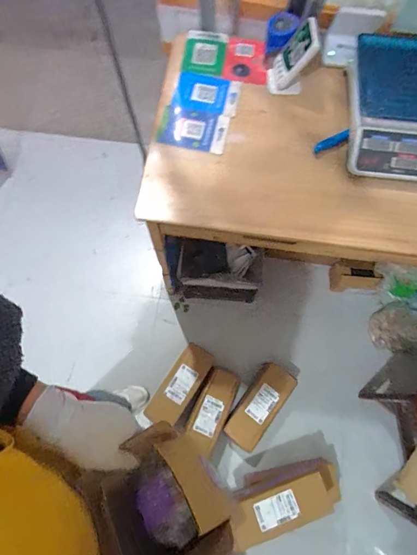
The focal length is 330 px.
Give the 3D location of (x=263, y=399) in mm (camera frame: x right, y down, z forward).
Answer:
(202, 446, 1217)

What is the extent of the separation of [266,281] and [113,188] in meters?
0.885

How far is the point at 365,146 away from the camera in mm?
765

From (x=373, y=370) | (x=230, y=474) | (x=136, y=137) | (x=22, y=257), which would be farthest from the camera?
(x=136, y=137)

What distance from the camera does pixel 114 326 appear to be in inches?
58.63

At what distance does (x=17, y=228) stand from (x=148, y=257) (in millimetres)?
636

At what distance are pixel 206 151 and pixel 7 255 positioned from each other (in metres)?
1.186

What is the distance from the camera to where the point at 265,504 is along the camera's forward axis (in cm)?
100.4

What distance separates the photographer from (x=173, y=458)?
392 millimetres

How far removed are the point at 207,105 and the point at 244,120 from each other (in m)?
0.105

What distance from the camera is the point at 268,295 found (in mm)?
1535

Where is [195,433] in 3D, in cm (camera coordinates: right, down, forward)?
(-4.7, 54.4, 116.7)

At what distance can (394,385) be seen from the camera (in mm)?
1322

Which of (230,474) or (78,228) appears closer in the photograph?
(230,474)

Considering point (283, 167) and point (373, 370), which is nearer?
point (283, 167)

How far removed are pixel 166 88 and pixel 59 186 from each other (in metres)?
0.996

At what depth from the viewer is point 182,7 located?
43.34 inches

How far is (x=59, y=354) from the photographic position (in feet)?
4.686

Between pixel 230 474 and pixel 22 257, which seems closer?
pixel 230 474

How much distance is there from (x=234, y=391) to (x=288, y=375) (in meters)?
0.208

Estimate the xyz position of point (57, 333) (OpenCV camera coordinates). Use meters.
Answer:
(-0.662, 0.247, 1.462)

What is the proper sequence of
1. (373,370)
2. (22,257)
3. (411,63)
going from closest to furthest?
(411,63) → (373,370) → (22,257)

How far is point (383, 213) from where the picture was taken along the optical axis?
78.3 cm
